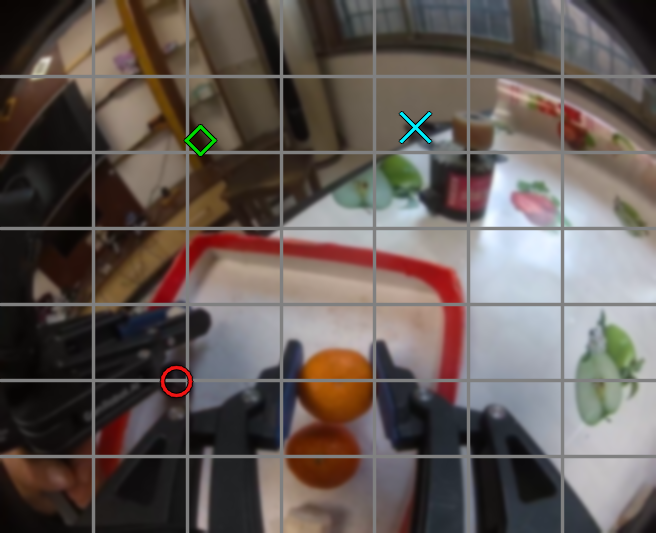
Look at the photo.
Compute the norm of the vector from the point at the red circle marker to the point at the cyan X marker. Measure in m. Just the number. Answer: 1.203
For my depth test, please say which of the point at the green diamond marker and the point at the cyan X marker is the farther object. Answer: point at the green diamond marker
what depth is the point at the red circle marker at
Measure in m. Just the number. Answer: 0.130
